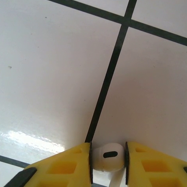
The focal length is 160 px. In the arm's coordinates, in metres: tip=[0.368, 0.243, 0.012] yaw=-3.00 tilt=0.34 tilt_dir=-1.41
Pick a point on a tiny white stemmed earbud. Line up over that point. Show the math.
Tiny white stemmed earbud: pixel (106, 155)
Spot straight below the gripper: (109, 151)
Offset right in the image ≈ -0.001 m
Offset up in the image ≈ 0.002 m
Image right, in the arm's axes = (cos(yaw), sin(yaw)) = (cos(-3.00), sin(-3.00)) = (-0.990, -0.141)
Image up, in the arm's axes = (-sin(yaw), cos(yaw)) = (0.141, -0.990)
Move = offset right · image right + offset up · image up = -0.001 · (-0.990, -0.141) + 0.002 · (0.141, -0.990) = (0.001, -0.002) m
New position = tip + move = (0.368, 0.243) + (0.001, -0.002) = (0.369, 0.241) m
Length of the move = √(0.001² + (-0.002)²) = 0.002 m
Already lined up (within 0.02 m)? 0.002 < 0.02, so yes
